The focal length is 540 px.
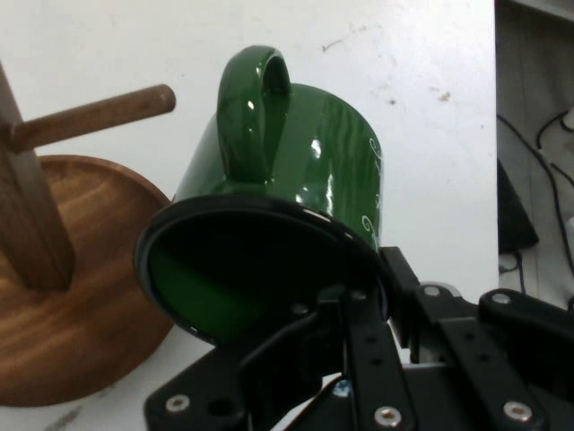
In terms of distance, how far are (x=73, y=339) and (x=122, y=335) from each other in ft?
0.082

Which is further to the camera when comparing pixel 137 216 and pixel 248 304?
pixel 137 216

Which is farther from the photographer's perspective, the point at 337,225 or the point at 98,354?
the point at 98,354

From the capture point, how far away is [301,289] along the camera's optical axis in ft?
0.731

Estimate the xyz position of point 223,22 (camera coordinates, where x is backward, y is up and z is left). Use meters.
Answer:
(-0.444, 0.156, 0.052)

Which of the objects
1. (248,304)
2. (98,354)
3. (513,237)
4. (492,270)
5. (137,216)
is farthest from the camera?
(513,237)

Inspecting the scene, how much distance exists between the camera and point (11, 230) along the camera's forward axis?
23.4 centimetres

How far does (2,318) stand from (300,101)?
20.5cm

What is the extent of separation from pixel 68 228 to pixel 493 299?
24.9 centimetres

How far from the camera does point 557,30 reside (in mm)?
1484

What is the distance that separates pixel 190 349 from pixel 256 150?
0.652 ft

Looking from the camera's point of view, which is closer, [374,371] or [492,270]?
[374,371]

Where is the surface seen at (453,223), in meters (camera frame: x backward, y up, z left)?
(-0.389, -0.006, -0.119)

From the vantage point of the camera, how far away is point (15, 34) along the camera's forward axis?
39.8cm

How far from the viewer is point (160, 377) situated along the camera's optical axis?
0.306 metres

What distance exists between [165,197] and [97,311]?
79 mm

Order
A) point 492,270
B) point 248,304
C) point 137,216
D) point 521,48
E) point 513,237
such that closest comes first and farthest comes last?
1. point 248,304
2. point 137,216
3. point 492,270
4. point 513,237
5. point 521,48

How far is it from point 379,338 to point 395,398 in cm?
2.4

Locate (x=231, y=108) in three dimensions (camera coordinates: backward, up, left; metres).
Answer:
(-0.147, 0.029, 0.015)

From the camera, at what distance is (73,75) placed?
0.391 metres

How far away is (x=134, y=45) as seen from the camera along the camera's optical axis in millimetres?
415

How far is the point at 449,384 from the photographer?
0.111 meters

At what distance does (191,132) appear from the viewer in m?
0.386
